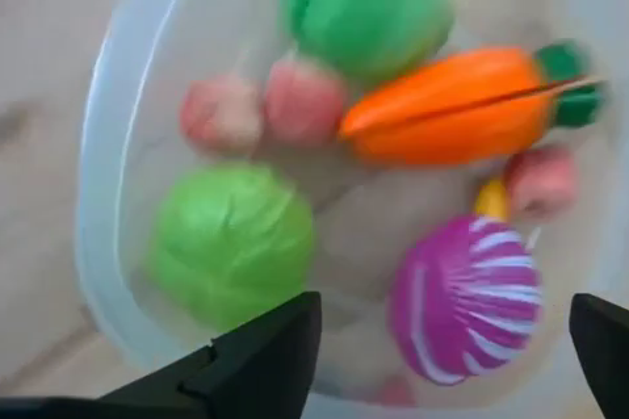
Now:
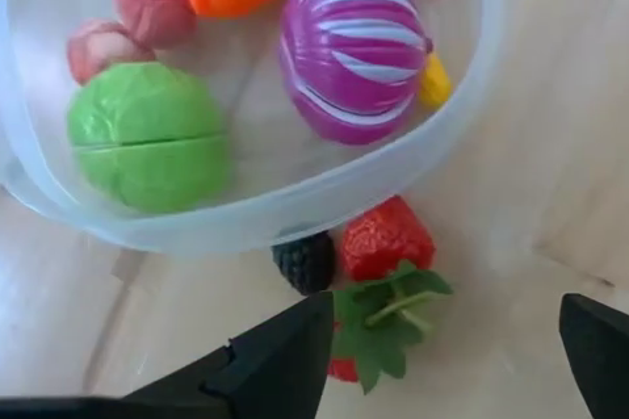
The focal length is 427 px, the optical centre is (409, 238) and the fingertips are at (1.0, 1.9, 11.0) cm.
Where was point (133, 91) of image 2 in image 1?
[269, 235]
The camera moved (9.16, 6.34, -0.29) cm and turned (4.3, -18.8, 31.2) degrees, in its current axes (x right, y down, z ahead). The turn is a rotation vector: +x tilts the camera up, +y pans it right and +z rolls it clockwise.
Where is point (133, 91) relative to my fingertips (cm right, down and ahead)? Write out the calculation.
Same point in image 1: (269, 235)
Lens distortion: small
Corrected for the turn = (269, 235) rotated by (-4.3, 18.8, -31.2) degrees = (433, 299)
Parallax in x = 433 − 133 = 300 px
Pixels from centre = 433 − 409 = 24 px
Depth = (focal length × move right − pixels from centre × move ahead) / parallax = (427 × 9.16 − 24 × (-0.29)) / 300 = (3911.32 − (-6.96)) / 300 = 3918.28 / 300 = 13.1 cm
Right of the camera ≈ -8.6 cm
Down from the camera ≈ -4.6 cm
Offset = (right, down, depth) − fingertips = (-8.6, -4.6, 13.1) − (1.0, 1.9, 11.0) = (-9.6, -6.5, 2.1) cm
Is that point where the fingertips would close? no
